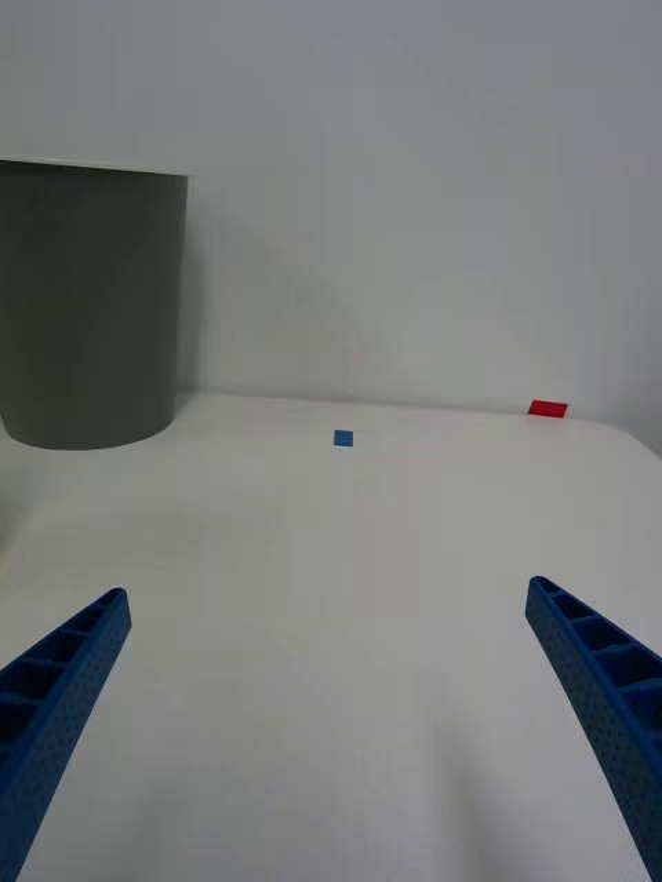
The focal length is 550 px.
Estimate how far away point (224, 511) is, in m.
0.407
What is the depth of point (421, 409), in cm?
64.9
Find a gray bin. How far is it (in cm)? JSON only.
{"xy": [88, 303], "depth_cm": 41.7}
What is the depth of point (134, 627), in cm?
29.2
